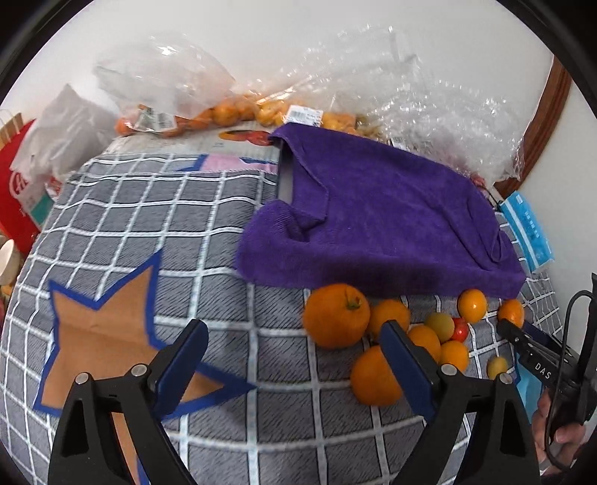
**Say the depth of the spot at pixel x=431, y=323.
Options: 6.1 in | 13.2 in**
6.1 in

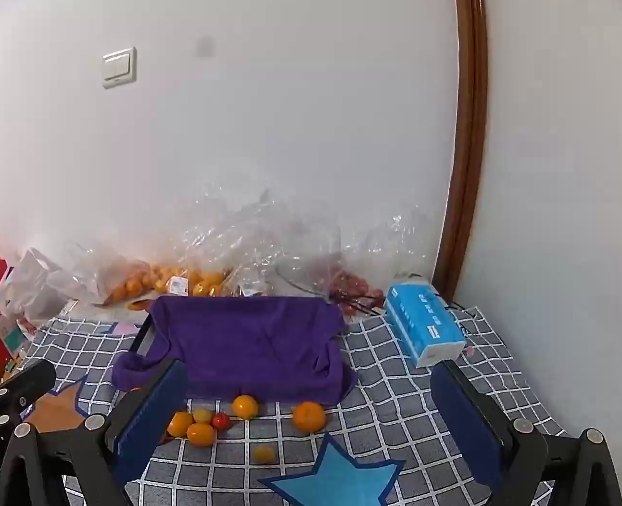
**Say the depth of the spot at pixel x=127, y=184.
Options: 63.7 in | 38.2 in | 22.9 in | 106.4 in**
22.9 in

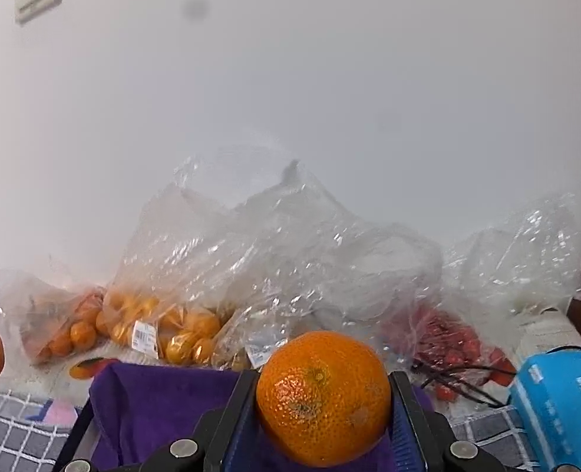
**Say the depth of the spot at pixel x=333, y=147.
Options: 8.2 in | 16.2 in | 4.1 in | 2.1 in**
16.2 in

